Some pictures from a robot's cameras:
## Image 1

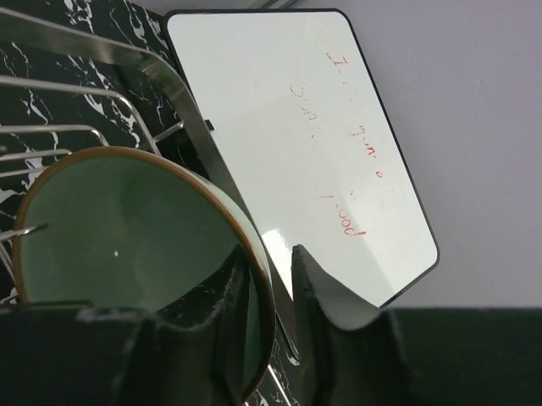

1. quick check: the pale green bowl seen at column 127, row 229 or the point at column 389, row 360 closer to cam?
The point at column 389, row 360.
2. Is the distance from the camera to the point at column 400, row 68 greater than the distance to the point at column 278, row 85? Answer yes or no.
Yes.
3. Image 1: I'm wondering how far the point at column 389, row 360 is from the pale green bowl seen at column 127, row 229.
164mm.
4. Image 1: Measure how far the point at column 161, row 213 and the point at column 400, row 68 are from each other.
464mm.
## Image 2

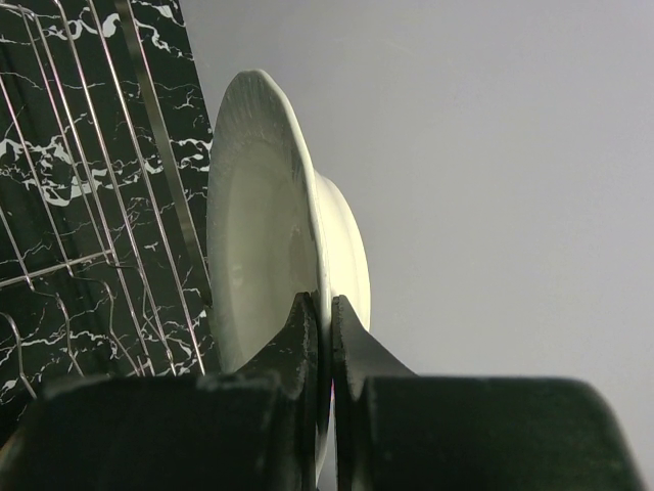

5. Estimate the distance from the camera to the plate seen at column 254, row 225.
215mm.
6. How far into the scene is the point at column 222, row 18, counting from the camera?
450mm.
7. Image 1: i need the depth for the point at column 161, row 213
164mm.
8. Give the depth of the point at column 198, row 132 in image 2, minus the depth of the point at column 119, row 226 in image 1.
307mm.
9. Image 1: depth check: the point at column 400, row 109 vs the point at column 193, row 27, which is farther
The point at column 400, row 109.
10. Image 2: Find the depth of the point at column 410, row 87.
377mm.
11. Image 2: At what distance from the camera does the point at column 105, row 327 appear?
358mm.
